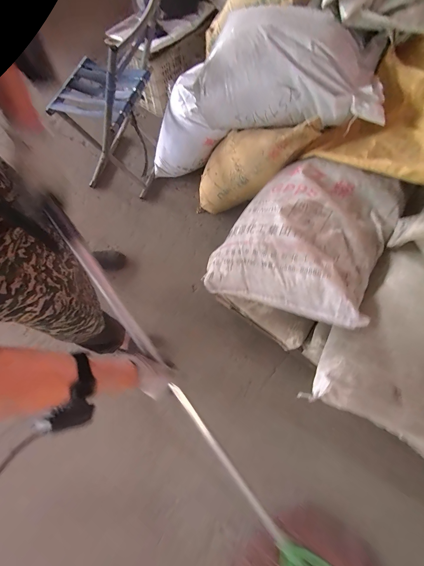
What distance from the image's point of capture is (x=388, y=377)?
1.689ft

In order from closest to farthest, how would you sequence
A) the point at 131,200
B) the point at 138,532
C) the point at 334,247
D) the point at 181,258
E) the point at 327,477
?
1. the point at 334,247
2. the point at 138,532
3. the point at 327,477
4. the point at 181,258
5. the point at 131,200

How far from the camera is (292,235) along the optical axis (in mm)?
618

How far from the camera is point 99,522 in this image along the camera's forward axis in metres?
0.811

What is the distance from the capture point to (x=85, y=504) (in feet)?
2.705

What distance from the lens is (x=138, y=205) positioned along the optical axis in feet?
4.479

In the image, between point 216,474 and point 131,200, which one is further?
point 131,200

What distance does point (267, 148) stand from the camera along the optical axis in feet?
2.846

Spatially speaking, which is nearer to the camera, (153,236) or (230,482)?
(230,482)

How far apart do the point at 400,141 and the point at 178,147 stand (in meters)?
0.836

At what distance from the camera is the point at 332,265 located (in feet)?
1.894

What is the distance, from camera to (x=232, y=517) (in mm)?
866

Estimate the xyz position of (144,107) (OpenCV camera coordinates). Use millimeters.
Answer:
(-428, -1121, 1628)

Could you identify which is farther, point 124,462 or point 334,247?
point 124,462

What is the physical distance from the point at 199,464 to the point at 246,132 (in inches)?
46.86

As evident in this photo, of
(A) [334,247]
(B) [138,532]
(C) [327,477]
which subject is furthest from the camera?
(C) [327,477]

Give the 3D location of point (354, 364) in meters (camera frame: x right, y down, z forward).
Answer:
(0.303, 0.171, 0.542)

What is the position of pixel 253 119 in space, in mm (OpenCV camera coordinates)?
(143, -557, 854)

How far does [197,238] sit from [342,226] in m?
0.728

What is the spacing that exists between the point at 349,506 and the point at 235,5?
2057 millimetres

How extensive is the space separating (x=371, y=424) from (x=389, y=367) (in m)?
0.628

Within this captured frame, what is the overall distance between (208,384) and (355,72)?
117.8 cm

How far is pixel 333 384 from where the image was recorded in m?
0.543
